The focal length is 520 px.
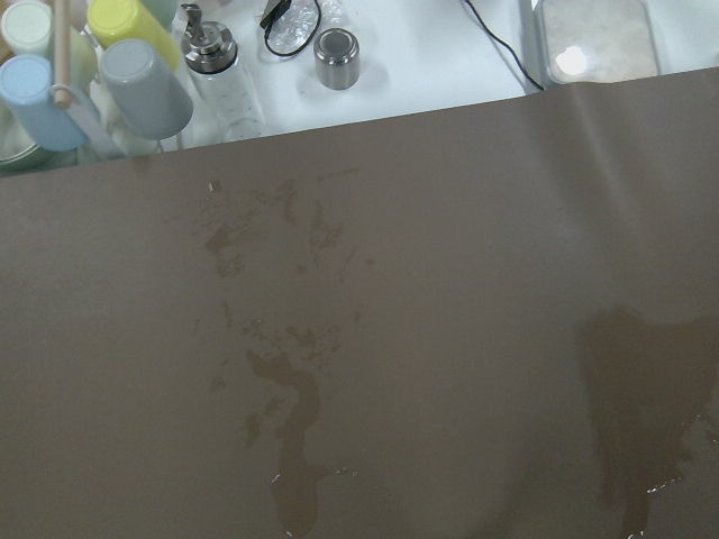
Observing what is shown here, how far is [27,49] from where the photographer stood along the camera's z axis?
20.10 inches

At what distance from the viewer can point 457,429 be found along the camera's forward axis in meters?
0.45

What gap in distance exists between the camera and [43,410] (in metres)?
0.46

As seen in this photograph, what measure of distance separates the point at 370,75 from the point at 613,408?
19.19 inches

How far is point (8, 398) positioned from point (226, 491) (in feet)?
0.70

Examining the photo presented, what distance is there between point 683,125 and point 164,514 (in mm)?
621

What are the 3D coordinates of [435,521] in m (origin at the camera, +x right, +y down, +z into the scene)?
(0.062, 0.205, 0.430)

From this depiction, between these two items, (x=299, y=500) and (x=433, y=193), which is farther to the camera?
(x=433, y=193)

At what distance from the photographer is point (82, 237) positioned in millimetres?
508

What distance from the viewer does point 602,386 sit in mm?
462

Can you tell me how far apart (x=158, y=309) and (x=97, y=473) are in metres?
0.15

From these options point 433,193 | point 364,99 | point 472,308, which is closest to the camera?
point 472,308

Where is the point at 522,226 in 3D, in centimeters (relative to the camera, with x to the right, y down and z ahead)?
(15.8, -4.5, 50.9)

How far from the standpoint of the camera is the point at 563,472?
0.44 m

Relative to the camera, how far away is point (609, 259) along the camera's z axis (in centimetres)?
49.7

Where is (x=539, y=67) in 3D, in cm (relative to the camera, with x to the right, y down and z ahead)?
(22.7, -25.9, 65.9)

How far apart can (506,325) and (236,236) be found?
26.9 cm

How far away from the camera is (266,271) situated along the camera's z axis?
0.50 m

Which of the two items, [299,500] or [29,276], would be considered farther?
[29,276]

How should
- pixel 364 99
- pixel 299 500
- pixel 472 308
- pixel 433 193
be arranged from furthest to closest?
pixel 364 99, pixel 433 193, pixel 472 308, pixel 299 500

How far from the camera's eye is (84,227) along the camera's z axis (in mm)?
511

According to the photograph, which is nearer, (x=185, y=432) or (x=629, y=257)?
(x=185, y=432)

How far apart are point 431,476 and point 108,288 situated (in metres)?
0.34
